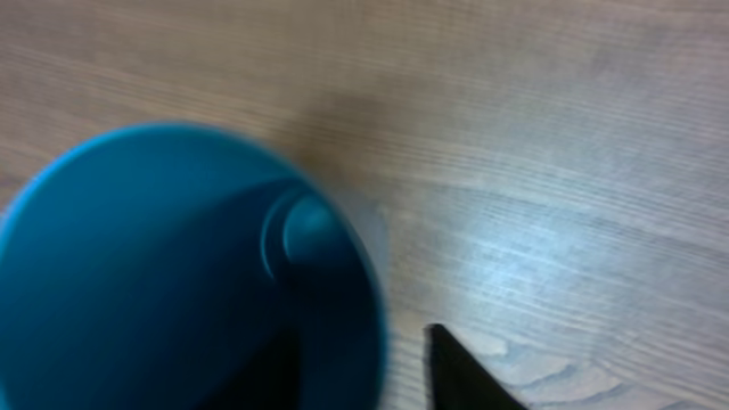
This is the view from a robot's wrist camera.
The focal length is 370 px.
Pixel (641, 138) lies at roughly 0.220 meters from the camera.
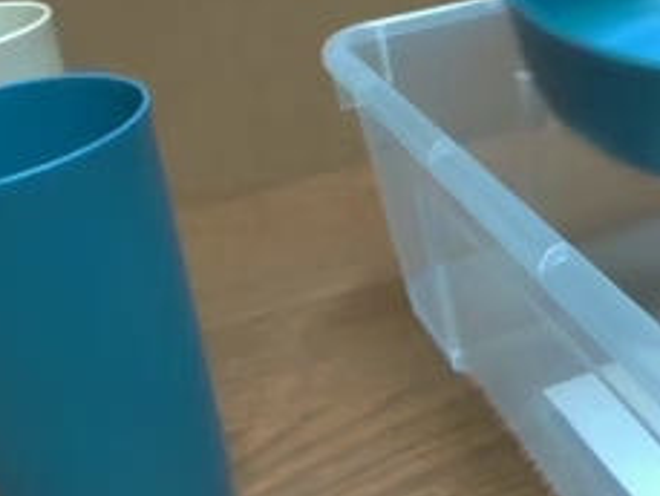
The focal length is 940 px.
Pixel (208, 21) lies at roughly 0.576 meters from the camera.
